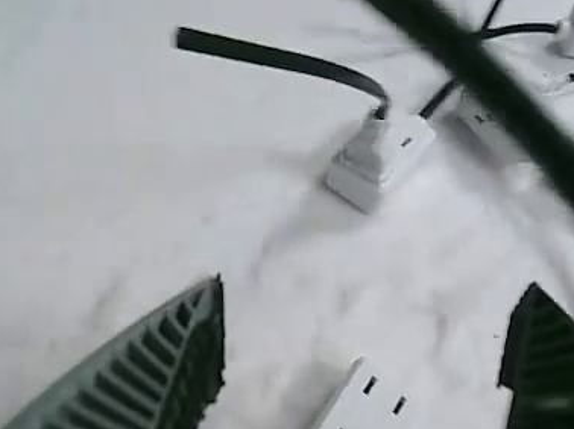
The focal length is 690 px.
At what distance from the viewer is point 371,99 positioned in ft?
1.00

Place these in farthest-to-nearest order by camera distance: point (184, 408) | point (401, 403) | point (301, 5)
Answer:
1. point (301, 5)
2. point (401, 403)
3. point (184, 408)

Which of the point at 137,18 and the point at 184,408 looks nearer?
the point at 184,408

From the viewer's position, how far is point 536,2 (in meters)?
0.35

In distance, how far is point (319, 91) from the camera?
303mm

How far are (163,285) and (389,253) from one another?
0.287 ft

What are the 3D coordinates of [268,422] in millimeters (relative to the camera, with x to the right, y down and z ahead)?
(-7, 69, 235)

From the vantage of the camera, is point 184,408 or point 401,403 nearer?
point 184,408

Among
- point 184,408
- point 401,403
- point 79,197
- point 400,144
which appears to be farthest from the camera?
point 400,144

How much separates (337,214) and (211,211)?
0.05 meters

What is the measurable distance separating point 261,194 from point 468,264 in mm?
85

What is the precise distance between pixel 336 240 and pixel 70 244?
3.96 inches

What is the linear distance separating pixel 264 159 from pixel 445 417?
0.12 m

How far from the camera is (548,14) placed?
349 millimetres

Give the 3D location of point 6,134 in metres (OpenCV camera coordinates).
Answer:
(-0.113, -0.032, 0.272)

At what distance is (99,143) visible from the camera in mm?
275

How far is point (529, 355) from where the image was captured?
10.8 centimetres

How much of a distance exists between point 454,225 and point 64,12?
0.633 ft

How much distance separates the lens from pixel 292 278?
10.26 inches

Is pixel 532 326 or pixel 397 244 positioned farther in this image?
pixel 397 244

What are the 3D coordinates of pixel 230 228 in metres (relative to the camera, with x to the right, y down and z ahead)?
(-0.022, 0.005, 0.266)

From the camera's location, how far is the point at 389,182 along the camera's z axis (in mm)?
282

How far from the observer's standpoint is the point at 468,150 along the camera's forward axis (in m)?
0.30
